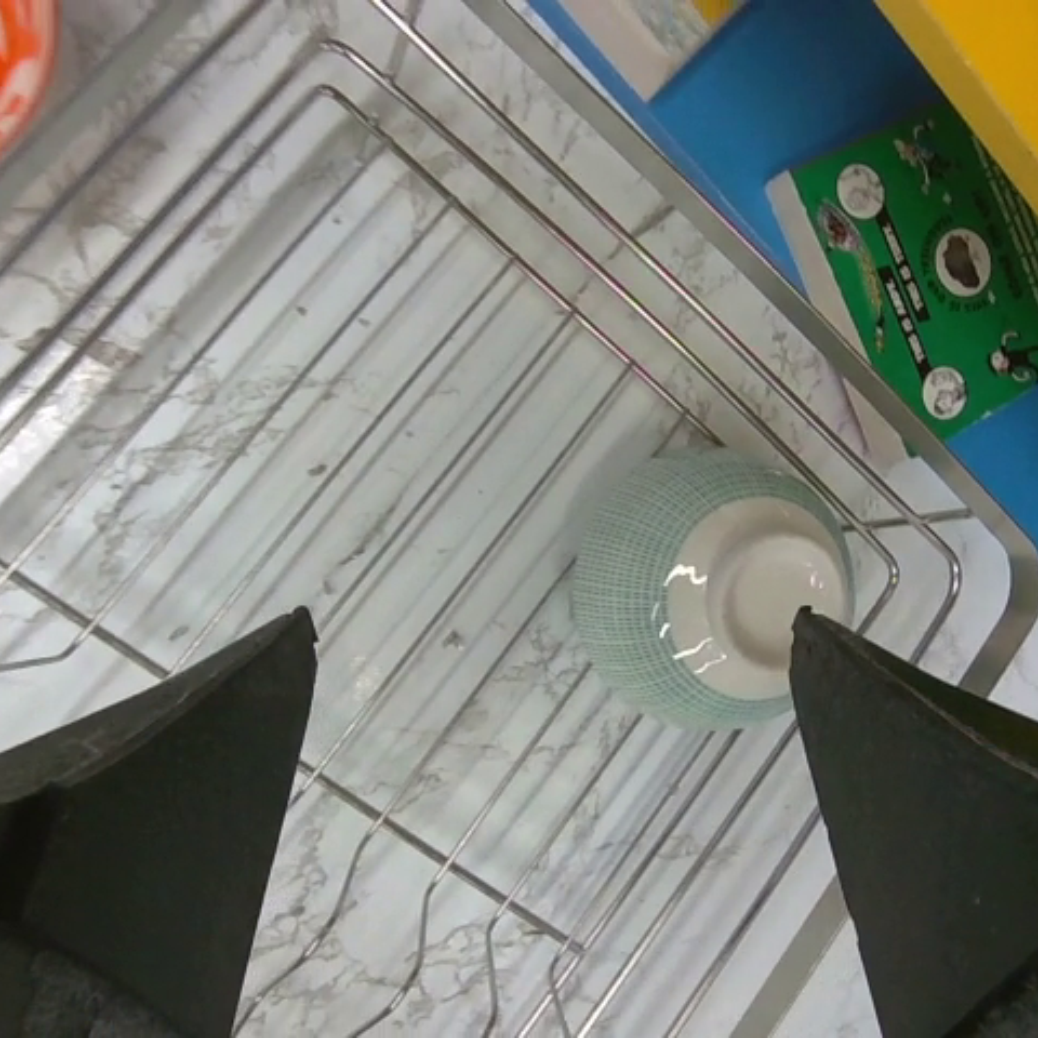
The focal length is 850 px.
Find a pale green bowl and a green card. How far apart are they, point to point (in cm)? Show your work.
Pale green bowl: pixel (716, 584), depth ≈ 28.0 cm
Green card: pixel (943, 241), depth ≈ 35.6 cm
Offset across the image ≈ 17.8 cm
Depth offset = 35.6 - 28.0 = 7.6 cm
Straight-line distance = √(offset across the image² + depth offset²) = √(17.8² + 7.6²) = 19.4 cm
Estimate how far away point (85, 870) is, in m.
0.078
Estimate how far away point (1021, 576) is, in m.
0.284
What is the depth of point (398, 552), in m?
0.329
